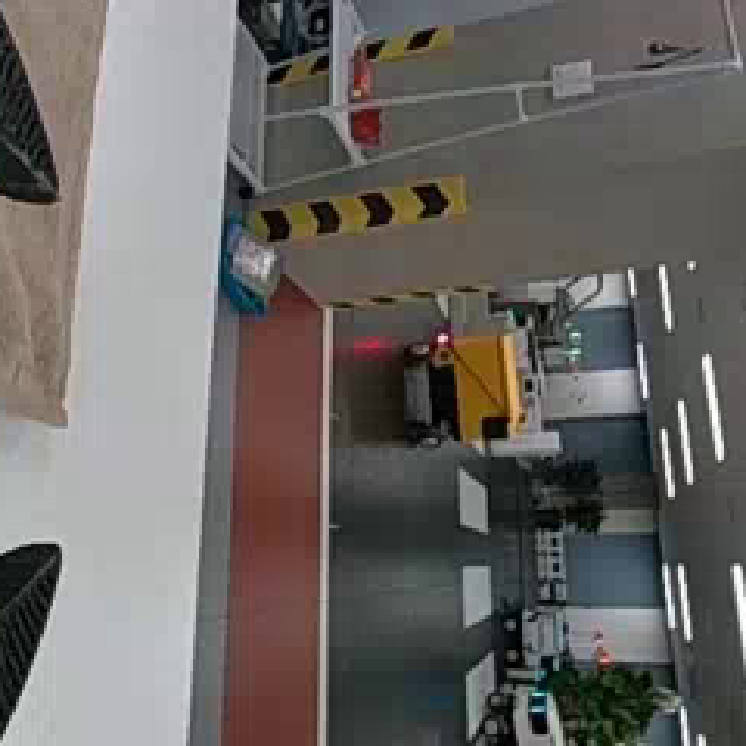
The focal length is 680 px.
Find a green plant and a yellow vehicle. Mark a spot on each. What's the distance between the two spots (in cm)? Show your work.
Green plant: at (610, 700), depth ≈ 796.0 cm
Yellow vehicle: at (461, 371), depth ≈ 467.3 cm
Difference in the image plane ≈ 462.1 cm
Depth difference = 796.0 − 467.3 = 328.7 cm
Straight-line distance = √(difference in the image plane² + depth difference²) = √(462.1² + 328.7²) = 567.1 cm
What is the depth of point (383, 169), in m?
2.31
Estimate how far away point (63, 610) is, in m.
0.36
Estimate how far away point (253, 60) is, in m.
2.49
